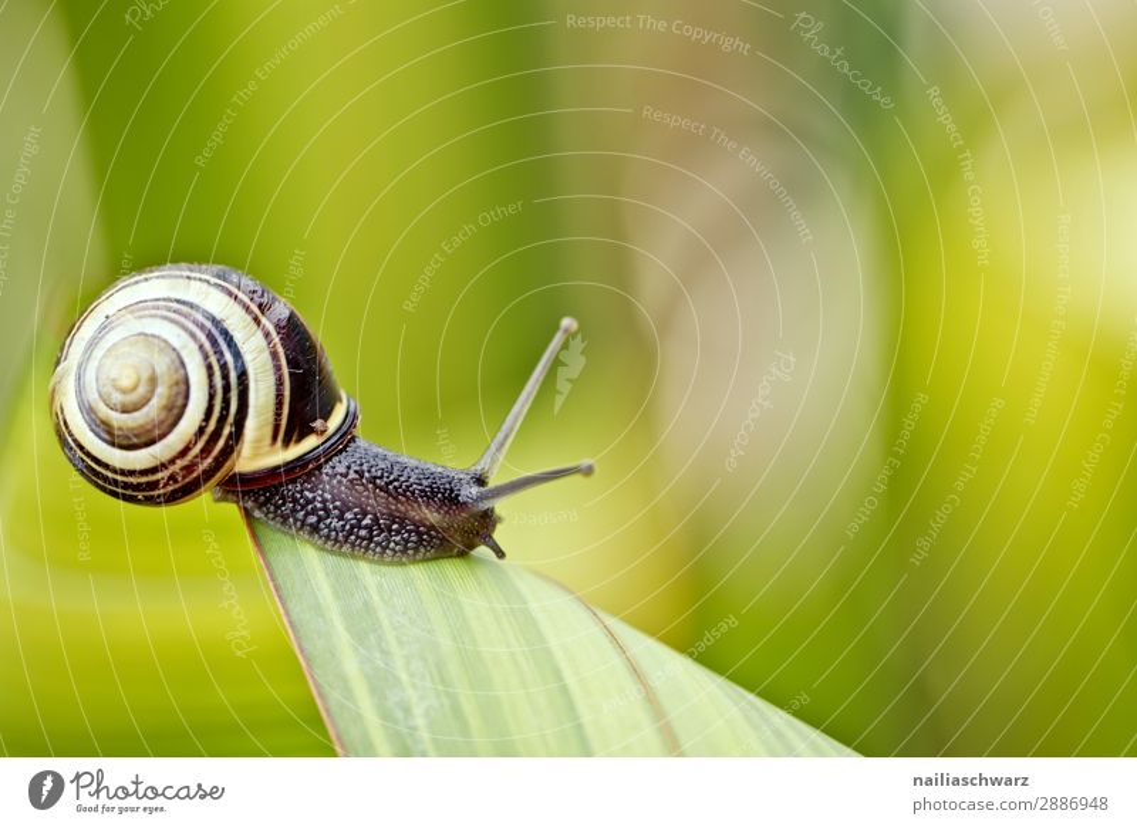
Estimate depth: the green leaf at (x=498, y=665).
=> approx. 96 mm
